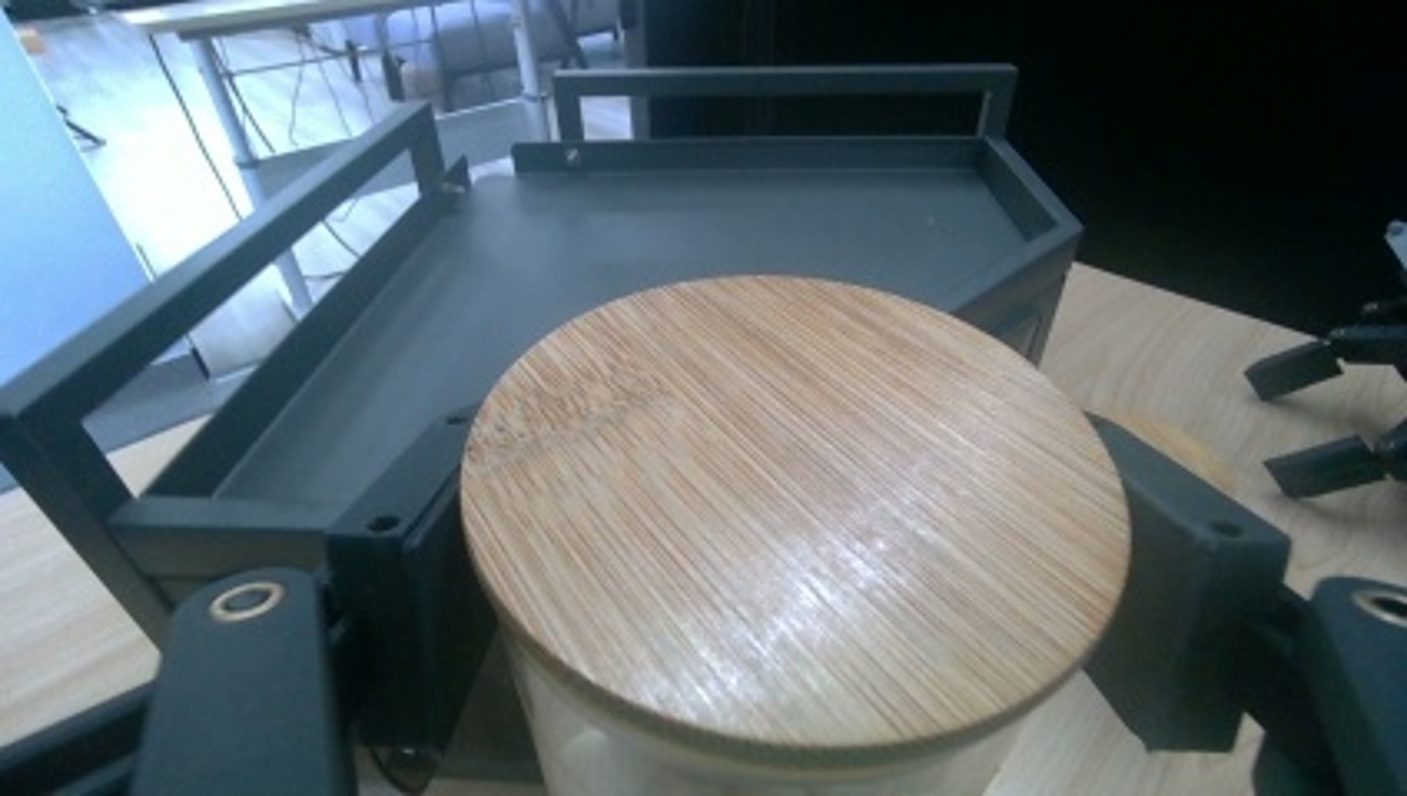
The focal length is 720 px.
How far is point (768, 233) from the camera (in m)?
0.312
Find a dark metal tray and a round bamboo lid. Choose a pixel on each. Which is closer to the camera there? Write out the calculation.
Dark metal tray: at (665, 233), depth ~ 31.4 cm
Round bamboo lid: at (798, 499), depth ~ 6.8 cm
Compare the depths: 6.8 < 31.4
Closer to the camera: round bamboo lid
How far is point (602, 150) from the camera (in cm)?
37.4
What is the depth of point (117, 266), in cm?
146.4
